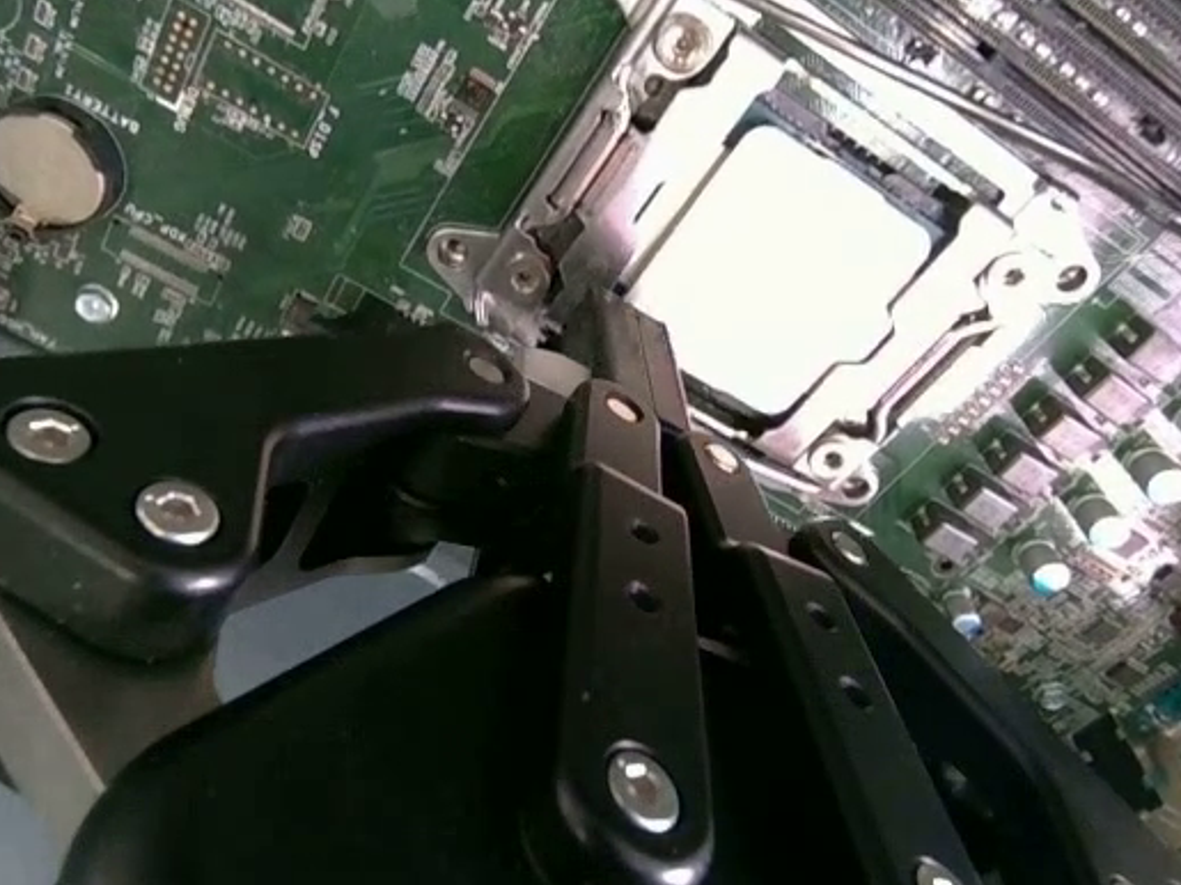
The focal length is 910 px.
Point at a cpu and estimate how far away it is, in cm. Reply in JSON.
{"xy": [803, 287], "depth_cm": 15.4}
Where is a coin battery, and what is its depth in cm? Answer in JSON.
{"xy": [44, 166], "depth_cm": 15.1}
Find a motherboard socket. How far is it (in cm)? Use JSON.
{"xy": [572, 209], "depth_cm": 15.1}
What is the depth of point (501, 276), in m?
0.16
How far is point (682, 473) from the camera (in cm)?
11.8
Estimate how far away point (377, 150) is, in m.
0.15
